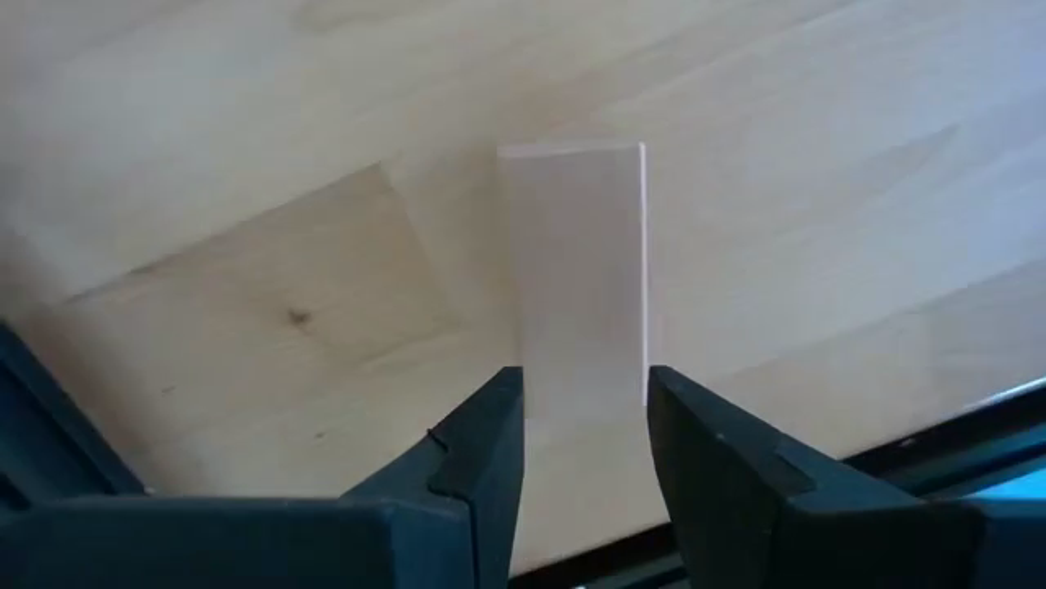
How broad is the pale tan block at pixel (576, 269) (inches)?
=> 1.4
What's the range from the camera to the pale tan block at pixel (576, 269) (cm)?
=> 14.7
